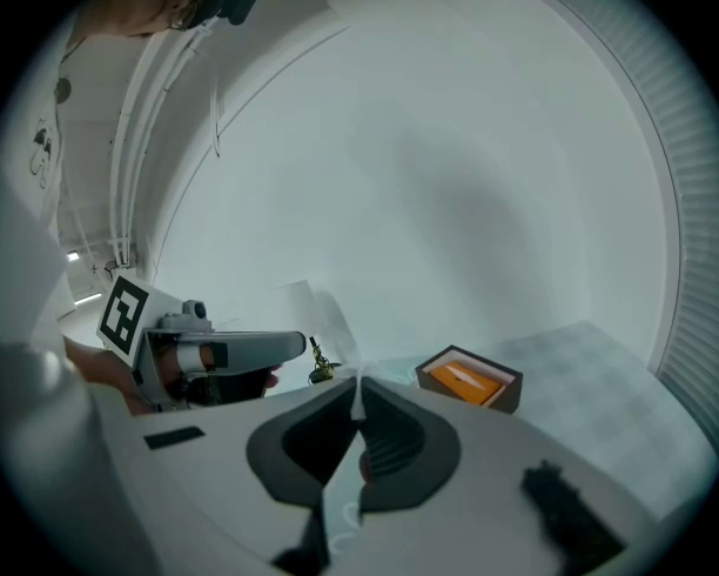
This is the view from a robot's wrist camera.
the point at (309, 363) depth ... 785 mm
farther from camera (the table lamp at (313, 310) vs the box at (468, 377)) ... the table lamp
the box at (468, 377) / the table lamp at (313, 310) distance ... 462 mm
d(the point at (415, 159), the point at (363, 332)) ... 591 mm
depth order the point at (415, 159) vs the point at (328, 195) - farther ... the point at (328, 195)
relative depth the point at (363, 332) wrt the point at (418, 134) ... 235 mm
the point at (249, 225) observed depth ... 729 mm
